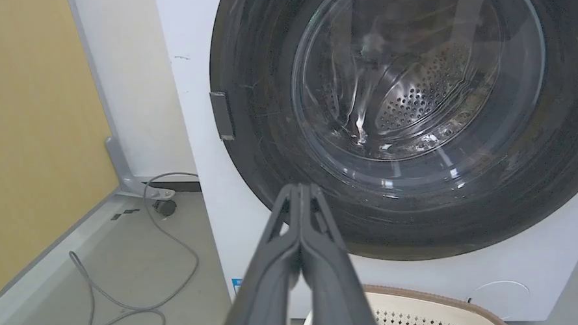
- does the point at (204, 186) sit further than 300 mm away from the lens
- Yes.
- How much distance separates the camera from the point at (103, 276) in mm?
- 844 mm.
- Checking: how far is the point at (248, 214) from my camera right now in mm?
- 512 mm.
